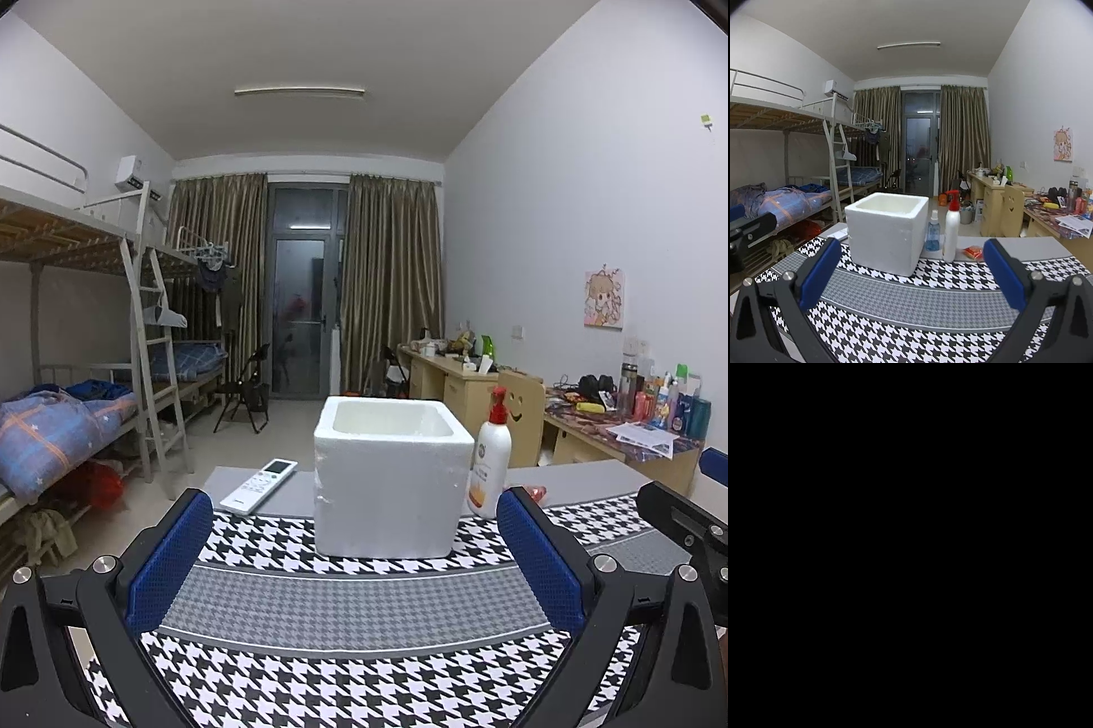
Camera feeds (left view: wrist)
Query: Does the gap between the lens and the open white foam box at x=388, y=477 exceed 0.3 m? (yes/no)
Result: yes
Query: Which one is more distant from the lens: the surface at x=372, y=485 or the surface at x=338, y=205? Tell me briefly.
Result: The surface at x=338, y=205.
Query: Quick one: depth of the surface at x=324, y=248, in metres? Tell me briefly.
Result: Around 4.00 m.
Query: Please give distance of the open white foam box at x=388, y=477 from the surface at x=249, y=403. Answer in metres. Tell me briefly.
Result: Looks like 3.20 m.
